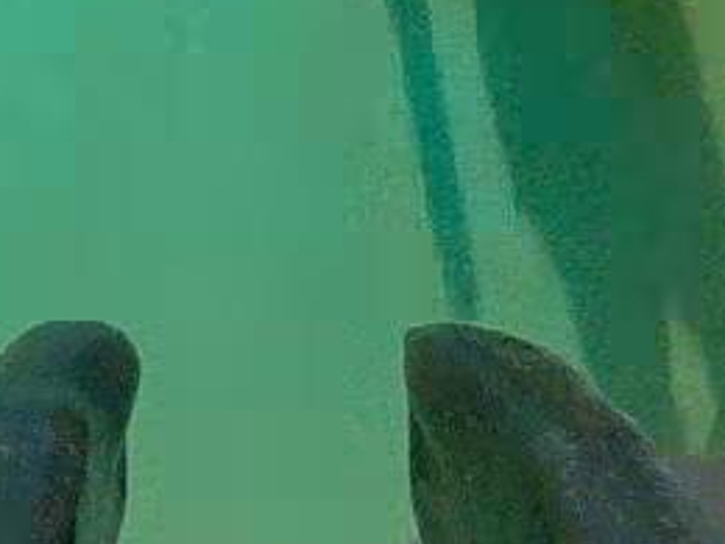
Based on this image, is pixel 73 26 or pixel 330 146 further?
pixel 330 146

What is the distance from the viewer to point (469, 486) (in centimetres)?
8.5

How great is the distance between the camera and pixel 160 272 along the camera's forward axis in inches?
9.68

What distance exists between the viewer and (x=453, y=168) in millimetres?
261

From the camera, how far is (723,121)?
283mm

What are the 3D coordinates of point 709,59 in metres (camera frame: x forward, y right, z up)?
(0.271, 0.077, 0.048)

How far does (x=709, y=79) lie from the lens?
0.274 meters

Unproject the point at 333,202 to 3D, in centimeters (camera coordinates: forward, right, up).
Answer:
(25.4, -0.7, 1.5)

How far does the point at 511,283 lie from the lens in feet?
0.934

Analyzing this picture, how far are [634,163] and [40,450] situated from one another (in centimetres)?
22.8

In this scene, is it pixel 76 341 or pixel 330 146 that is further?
pixel 330 146

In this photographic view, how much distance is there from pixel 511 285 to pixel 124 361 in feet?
0.656

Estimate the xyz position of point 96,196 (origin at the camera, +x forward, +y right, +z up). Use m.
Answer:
(0.231, -0.055, 0.016)

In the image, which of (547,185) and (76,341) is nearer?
(76,341)

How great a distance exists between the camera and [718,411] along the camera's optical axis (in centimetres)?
33.7

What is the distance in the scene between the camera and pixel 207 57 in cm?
22.6

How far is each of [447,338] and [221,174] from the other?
0.150 m

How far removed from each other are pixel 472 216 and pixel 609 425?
19.1 centimetres

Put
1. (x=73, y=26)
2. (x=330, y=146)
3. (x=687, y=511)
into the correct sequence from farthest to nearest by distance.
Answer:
(x=330, y=146) → (x=73, y=26) → (x=687, y=511)

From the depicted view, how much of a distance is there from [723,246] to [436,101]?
0.096m

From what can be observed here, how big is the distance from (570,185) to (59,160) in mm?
120

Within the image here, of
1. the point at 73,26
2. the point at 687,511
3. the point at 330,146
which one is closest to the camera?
the point at 687,511

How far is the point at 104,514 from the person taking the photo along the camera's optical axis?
82mm
